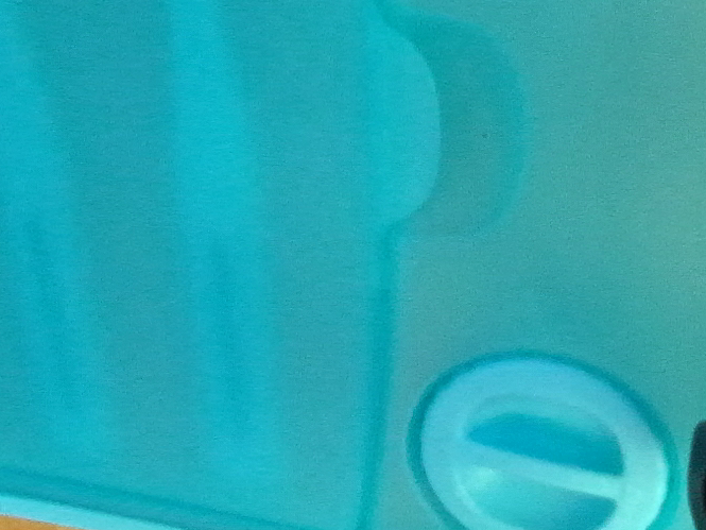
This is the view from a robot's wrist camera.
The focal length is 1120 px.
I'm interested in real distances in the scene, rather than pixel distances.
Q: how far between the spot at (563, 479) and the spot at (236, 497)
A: That's roughly 6.4 centimeters.
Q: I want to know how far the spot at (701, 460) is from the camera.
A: It's roughly 14.7 centimeters from the lens.
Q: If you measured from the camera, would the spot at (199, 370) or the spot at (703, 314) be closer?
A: Pretty sure it's the spot at (703, 314).
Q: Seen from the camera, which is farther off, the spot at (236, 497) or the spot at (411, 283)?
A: It's the spot at (236, 497).
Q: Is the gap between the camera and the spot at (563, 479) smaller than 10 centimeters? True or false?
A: False.
